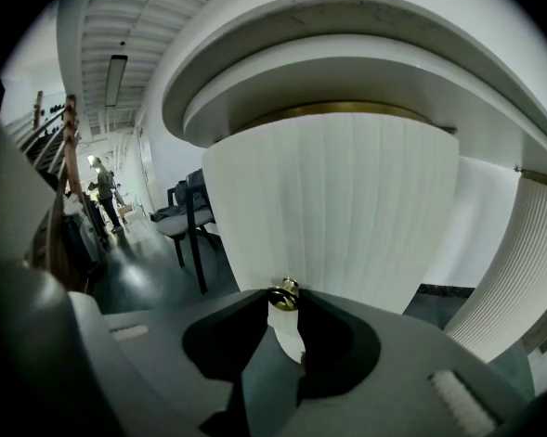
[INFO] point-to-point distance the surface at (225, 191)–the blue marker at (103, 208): Not in the image
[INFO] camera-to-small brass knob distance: 96 mm
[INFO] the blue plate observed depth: Not in the image
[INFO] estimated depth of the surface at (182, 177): 1361 mm
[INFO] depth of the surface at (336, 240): 80 mm
